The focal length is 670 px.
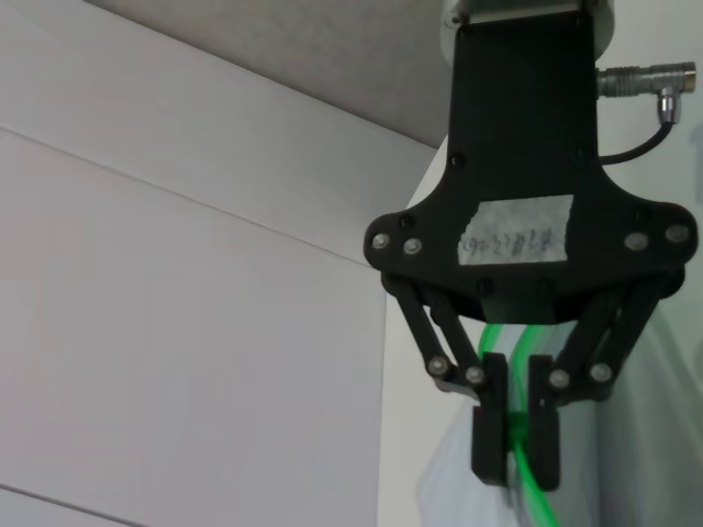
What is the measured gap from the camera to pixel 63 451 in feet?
1.645

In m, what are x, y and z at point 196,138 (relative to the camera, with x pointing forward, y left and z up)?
(0.802, 0.177, 0.153)

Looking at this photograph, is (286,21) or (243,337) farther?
(286,21)

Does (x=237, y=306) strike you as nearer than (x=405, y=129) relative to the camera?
Yes

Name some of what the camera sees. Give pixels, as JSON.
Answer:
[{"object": "zipper", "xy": [536, 493]}]

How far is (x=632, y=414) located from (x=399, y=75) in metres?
0.727

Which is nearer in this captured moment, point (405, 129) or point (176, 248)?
point (176, 248)

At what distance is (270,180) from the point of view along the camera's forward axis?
0.815m

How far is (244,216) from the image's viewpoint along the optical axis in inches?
29.57

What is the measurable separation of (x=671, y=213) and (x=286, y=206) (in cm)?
63.6

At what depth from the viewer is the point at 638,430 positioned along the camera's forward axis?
29.2cm

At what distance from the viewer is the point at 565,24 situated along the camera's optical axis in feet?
0.710

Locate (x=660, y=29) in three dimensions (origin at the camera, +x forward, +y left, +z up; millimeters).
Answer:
(390, -183, 137)

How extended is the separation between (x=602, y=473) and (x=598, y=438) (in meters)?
0.017

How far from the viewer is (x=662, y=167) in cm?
33.9

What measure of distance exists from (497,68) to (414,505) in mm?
365

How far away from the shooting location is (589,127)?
199 mm

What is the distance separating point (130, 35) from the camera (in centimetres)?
87.6
